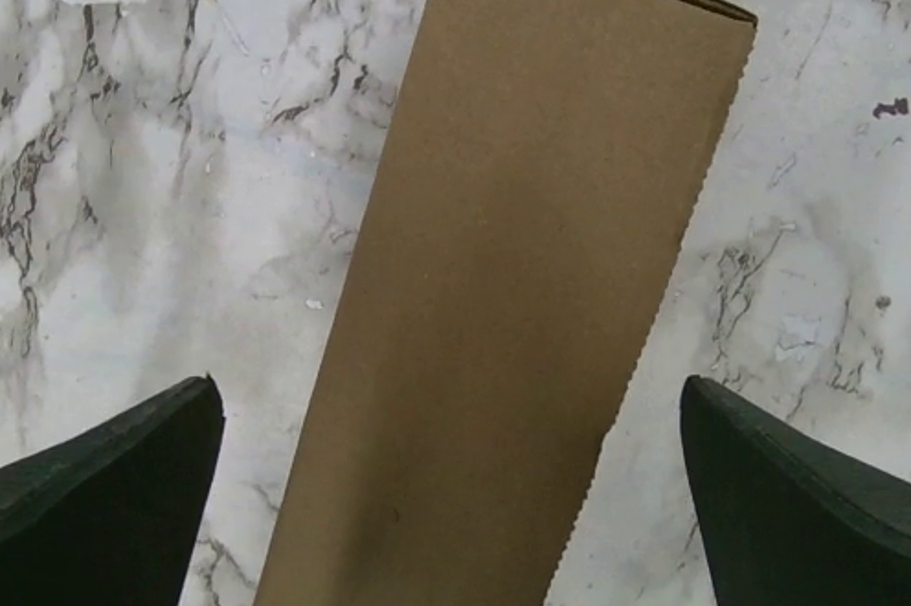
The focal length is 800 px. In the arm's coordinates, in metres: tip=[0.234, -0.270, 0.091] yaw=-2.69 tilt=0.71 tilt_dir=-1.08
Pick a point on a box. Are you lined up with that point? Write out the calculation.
Box: at (579, 57)
Going straight down, the gripper lands at: (448, 396)
Error right in the image: about 0.021 m
Error up in the image: about 0.059 m
Image right, in the arm's axes = (cos(yaw), sin(yaw)) = (cos(-2.69), sin(-2.69)) = (-0.900, -0.436)
Image up, in the arm's axes = (-sin(yaw), cos(yaw)) = (0.436, -0.900)
Move = error right * image right + error up * image up = 0.021 * (-0.900, -0.436) + 0.059 * (0.436, -0.900) = (0.007, -0.062) m
Goal = tip + move = (0.234, -0.270) + (0.007, -0.062) = (0.241, -0.332) m
Length of the move = sqrt(0.007^2 + (-0.062)^2) = 0.062 m
Lined up (within 0.02 m)? 0.062 >= 0.02, so no
